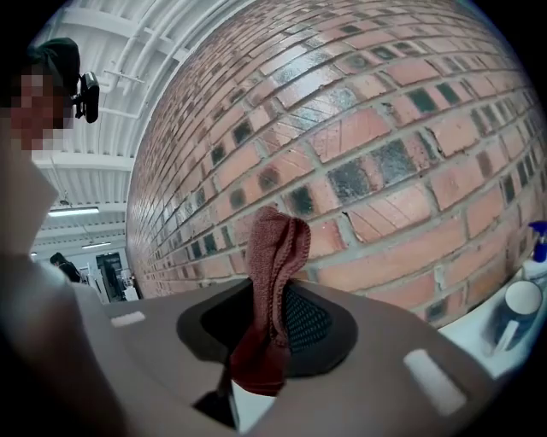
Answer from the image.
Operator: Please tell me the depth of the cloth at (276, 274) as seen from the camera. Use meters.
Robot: 0.088m
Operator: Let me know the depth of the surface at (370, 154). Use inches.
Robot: 5.4in
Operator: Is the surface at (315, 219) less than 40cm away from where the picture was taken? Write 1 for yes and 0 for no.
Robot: 1
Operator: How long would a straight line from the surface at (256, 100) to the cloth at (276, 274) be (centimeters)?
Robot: 30.8cm
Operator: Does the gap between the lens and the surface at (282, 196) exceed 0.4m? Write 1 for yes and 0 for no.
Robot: 0
